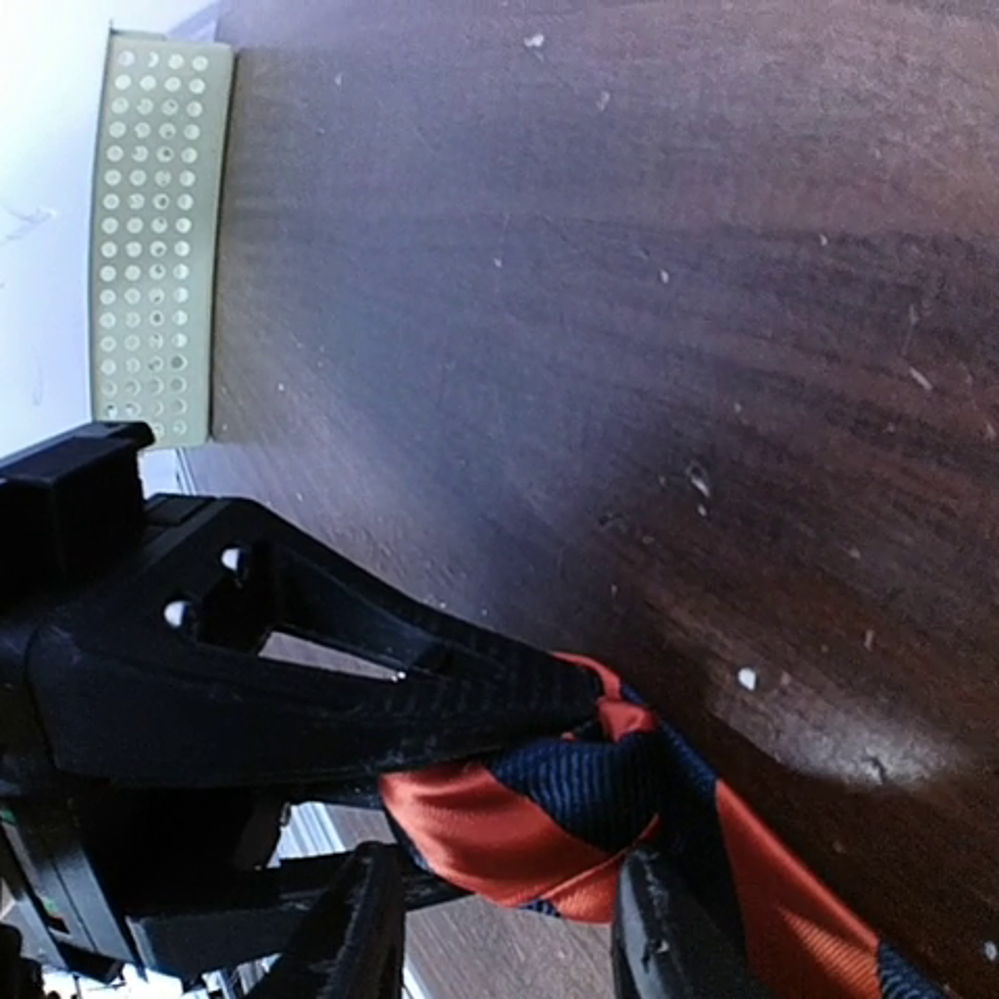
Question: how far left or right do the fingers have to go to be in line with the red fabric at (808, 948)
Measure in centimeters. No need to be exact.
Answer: right: 4 cm

